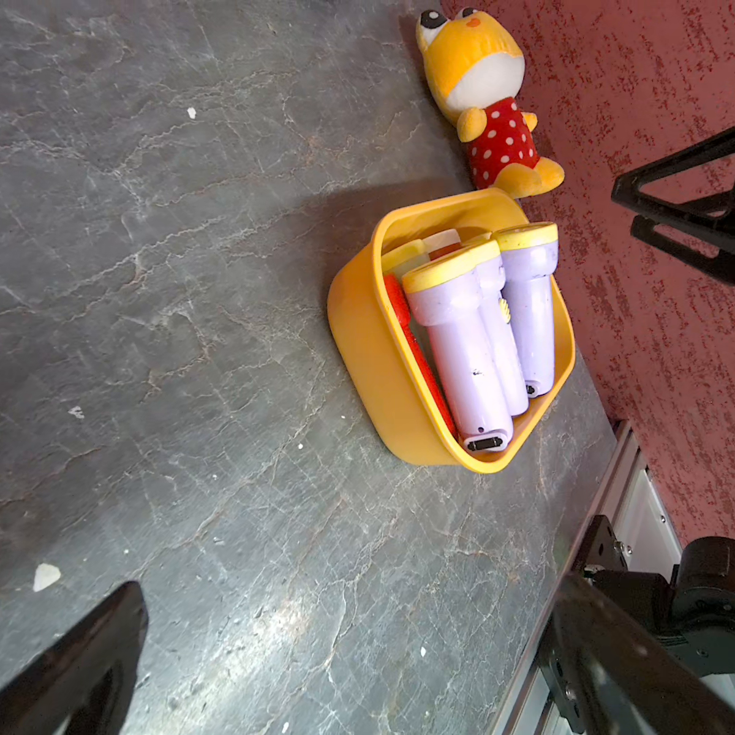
1. How deep is the tray at x=365, y=357 relative to the fingertips, in the gripper's pointing direction?
about 16.6cm
2. Sideways, where's the tray at x=365, y=357 compared to the fingertips?
0.9cm right
